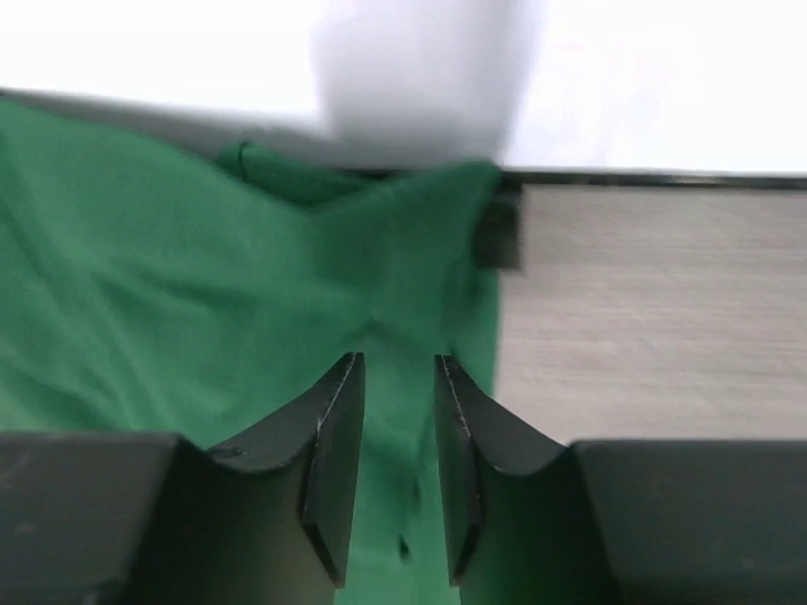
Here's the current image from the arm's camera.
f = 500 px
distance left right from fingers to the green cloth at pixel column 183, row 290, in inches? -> 2.9 in to the left.
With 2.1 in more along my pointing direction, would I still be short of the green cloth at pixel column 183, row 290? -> No.
